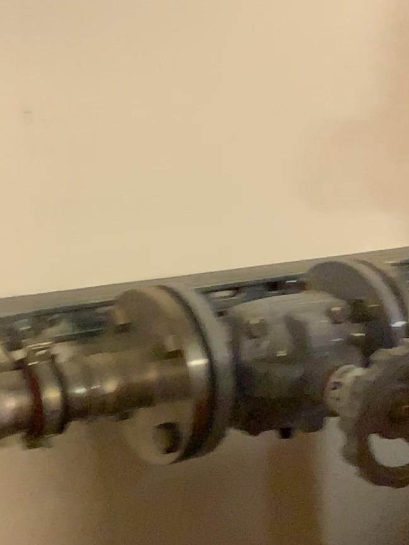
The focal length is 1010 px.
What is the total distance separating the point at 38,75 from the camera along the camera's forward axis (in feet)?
3.28

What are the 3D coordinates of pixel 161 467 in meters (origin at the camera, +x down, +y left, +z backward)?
(0.22, 0.05, -1.15)

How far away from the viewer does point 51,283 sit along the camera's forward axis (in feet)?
3.45

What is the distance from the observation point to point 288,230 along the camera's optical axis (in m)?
1.21

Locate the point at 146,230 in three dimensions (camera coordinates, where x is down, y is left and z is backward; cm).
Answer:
(-5, 6, -110)

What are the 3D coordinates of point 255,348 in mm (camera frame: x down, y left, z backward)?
(69, -46, -914)

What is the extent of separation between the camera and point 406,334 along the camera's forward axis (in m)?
0.96

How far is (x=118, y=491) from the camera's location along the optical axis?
1.15 metres

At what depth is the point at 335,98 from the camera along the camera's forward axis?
121 cm

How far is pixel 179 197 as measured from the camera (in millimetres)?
1119

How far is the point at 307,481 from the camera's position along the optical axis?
1307 millimetres

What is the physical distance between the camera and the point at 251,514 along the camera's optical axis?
4.16 ft
